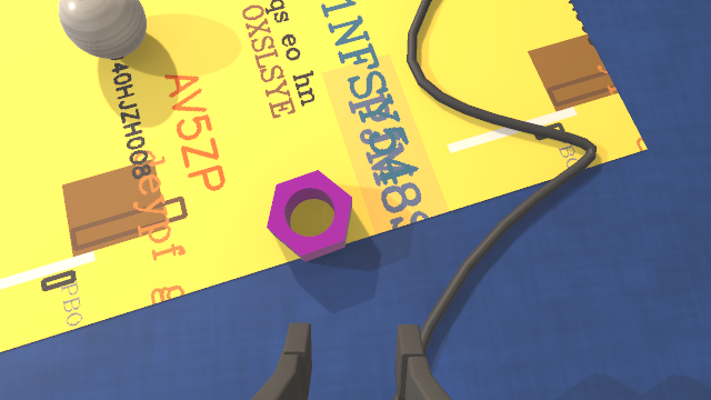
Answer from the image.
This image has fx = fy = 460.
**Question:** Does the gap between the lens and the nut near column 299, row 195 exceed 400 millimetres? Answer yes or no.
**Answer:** no

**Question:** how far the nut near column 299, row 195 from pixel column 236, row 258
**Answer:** 47 millimetres

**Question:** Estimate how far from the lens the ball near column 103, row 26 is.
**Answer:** 238 millimetres

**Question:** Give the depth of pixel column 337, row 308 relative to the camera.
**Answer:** 234 millimetres

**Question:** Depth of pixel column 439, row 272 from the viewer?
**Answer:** 239 millimetres

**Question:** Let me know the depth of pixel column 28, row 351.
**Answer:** 228 millimetres

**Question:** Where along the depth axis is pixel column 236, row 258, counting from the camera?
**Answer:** 240 millimetres

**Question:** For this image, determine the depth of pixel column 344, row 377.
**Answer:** 225 millimetres

